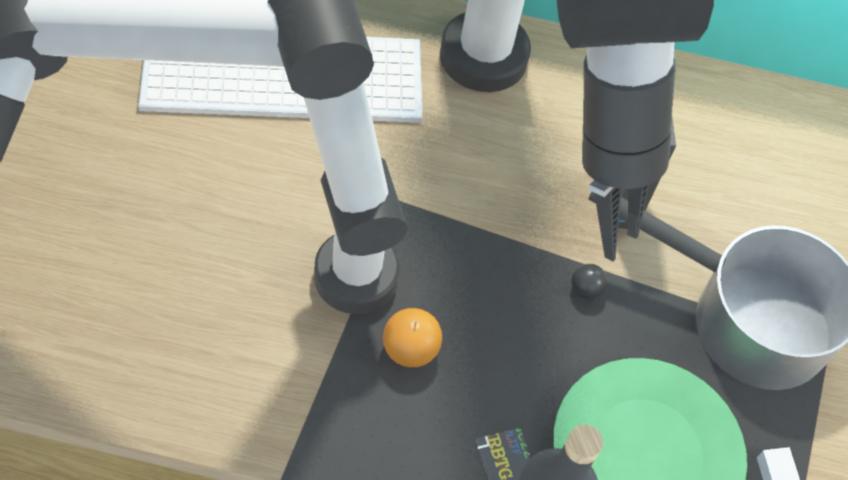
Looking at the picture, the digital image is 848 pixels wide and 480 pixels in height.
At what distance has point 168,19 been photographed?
1.11 meters

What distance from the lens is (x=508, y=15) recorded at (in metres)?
1.54

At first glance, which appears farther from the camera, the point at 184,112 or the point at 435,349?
the point at 184,112

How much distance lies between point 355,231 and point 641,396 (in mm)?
396

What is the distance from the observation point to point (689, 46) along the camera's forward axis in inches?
66.80

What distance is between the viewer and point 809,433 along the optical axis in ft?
4.68

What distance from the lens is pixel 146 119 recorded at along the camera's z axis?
155.8 cm

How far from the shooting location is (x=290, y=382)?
1.40 m

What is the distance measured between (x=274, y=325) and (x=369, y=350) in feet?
0.37

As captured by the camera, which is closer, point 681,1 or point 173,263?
point 681,1

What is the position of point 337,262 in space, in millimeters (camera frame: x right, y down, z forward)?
(-98, 26, 1406)

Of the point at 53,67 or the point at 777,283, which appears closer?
the point at 53,67

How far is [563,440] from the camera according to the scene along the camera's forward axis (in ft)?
4.52

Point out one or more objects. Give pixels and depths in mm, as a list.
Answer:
- ball (589,281): 1456 mm

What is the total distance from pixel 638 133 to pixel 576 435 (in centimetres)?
26.5

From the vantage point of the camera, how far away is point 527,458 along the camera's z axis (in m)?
1.38

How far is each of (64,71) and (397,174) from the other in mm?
448

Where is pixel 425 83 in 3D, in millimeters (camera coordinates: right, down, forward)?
(2, -206, 1633)
